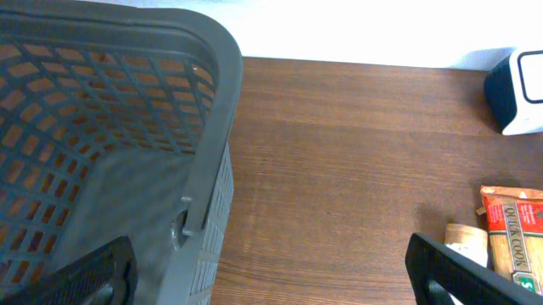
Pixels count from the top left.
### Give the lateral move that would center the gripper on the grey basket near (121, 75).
Maybe 0.166 m to the left.

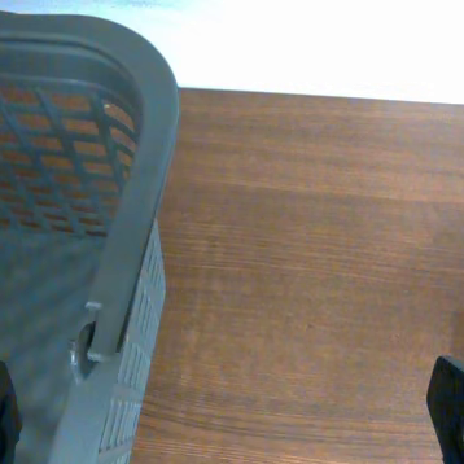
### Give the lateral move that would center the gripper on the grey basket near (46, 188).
Maybe 0.163 m to the left.

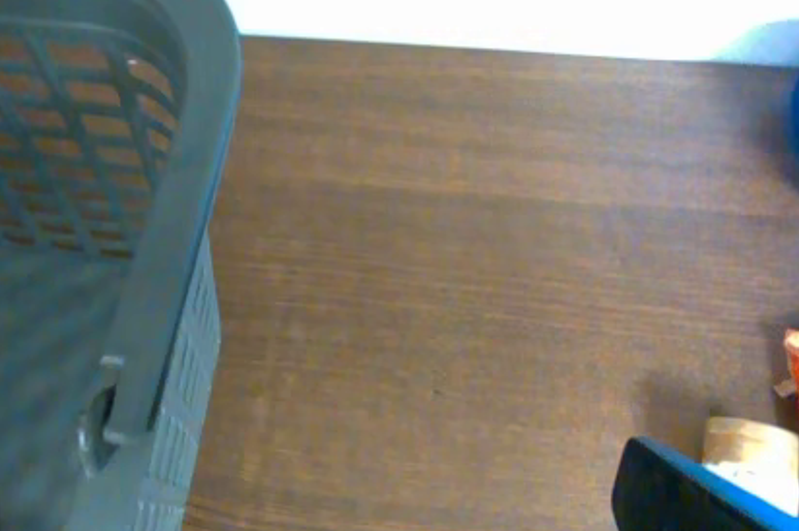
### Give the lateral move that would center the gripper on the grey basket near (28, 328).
Maybe 0.202 m to the left.

